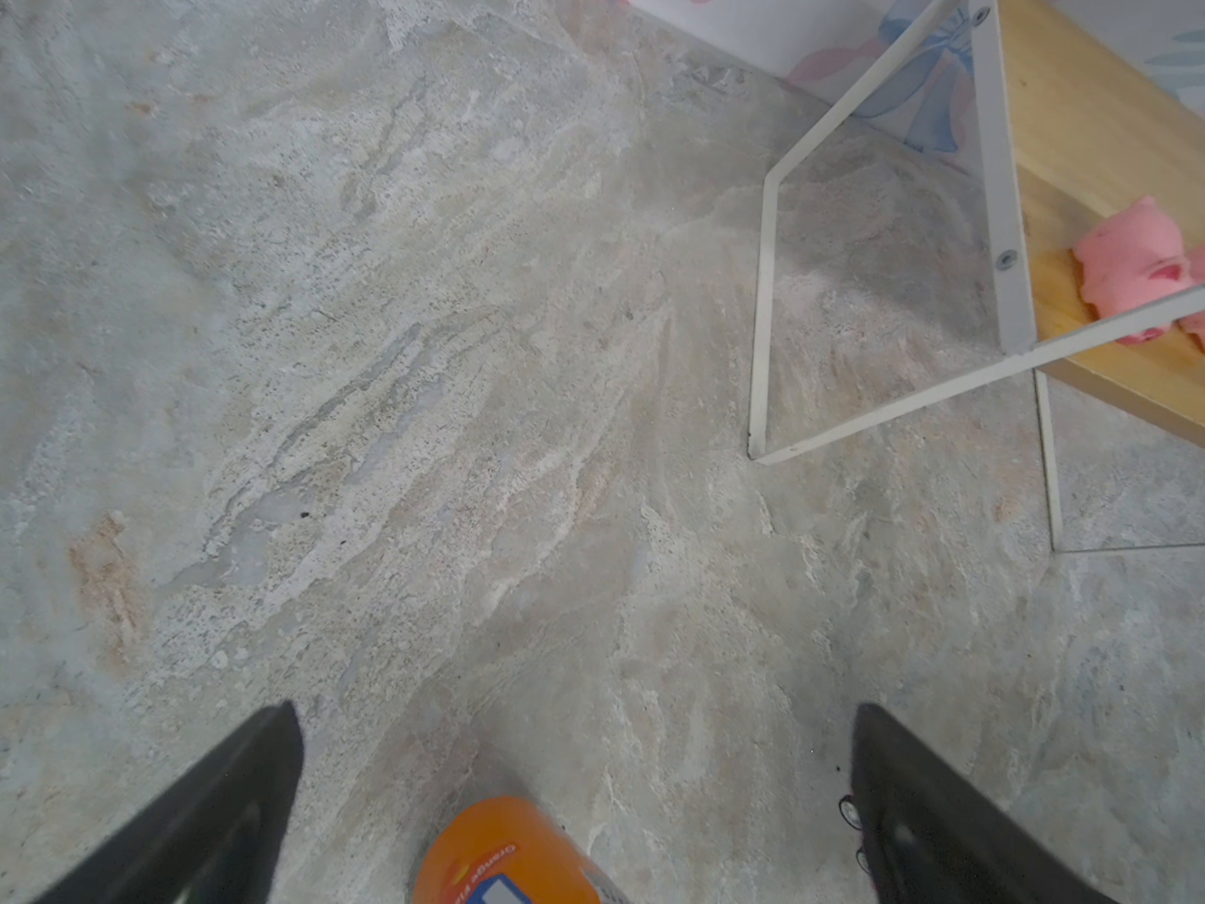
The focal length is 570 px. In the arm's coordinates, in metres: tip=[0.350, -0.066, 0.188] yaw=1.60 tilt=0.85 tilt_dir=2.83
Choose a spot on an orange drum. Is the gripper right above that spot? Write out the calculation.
Orange drum: at (501, 856)
Where the gripper would land: (421, 661)
Error right in the picture ≈ 0.023 m
Error up in the picture ≈ -0.055 m
Picture right, in the arm's axes = (cos(yaw), sin(yaw)) = (cos(1.60), sin(1.60)) = (-0.029, 1.000)
Picture up, in the arm's axes = (-sin(yaw), cos(yaw)) = (-1.000, -0.029)
Move = error right × picture right + error up × picture up = 0.023 × (-0.029, 1.000) + (-0.055) × (-1.000, -0.029) = (0.054, 0.025) m
New position = tip + move = (0.350, -0.066) + (0.054, 0.025) = (0.404, -0.041) m
Distance to move = √(0.054² + 0.025²) = 0.060 m
Lined up (within 0.02 m)? 0.060 ≥ 0.02, so no
